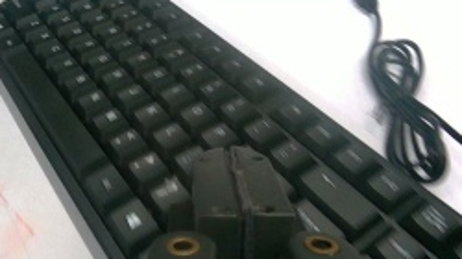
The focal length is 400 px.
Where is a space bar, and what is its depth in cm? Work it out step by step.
Position in the image: (84, 156)
Edges: (39, 119), (65, 101)
Span in pixels = √((65 − 39)² + (119 − 101)²) = 32 px
Actual span ≈ 1.6 cm
Depth = focal length × actual span ÷ span in pixels = 400 × 1.6 ÷ 32 = 20.0 cm
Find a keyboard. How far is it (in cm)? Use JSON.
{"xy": [135, 89], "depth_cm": 21.8}
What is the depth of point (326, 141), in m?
0.187
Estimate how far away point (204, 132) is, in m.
0.195
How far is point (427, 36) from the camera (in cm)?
28.4
